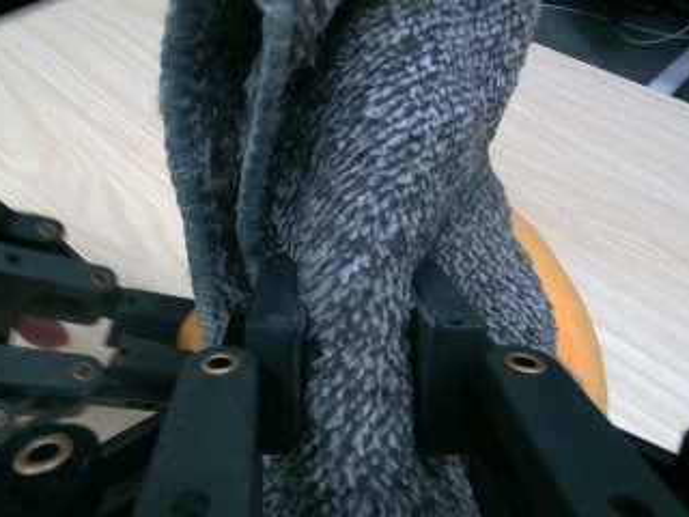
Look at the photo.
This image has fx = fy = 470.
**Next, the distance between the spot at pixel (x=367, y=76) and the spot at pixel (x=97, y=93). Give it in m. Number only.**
0.320

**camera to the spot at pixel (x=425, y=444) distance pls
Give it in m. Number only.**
0.077

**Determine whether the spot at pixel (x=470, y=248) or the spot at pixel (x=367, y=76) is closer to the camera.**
spot at pixel (x=367, y=76)

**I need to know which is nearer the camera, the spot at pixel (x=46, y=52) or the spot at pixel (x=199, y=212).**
spot at pixel (x=199, y=212)

